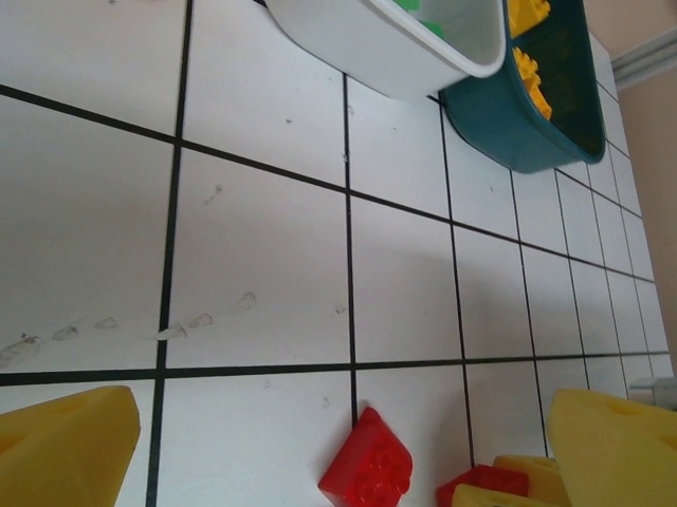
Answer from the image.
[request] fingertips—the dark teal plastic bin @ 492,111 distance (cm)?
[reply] 27.5 cm
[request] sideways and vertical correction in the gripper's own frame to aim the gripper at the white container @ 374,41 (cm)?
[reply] 1.8 cm right; 7.6 cm up
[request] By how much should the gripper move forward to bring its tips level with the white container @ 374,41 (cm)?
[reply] 18.4 cm
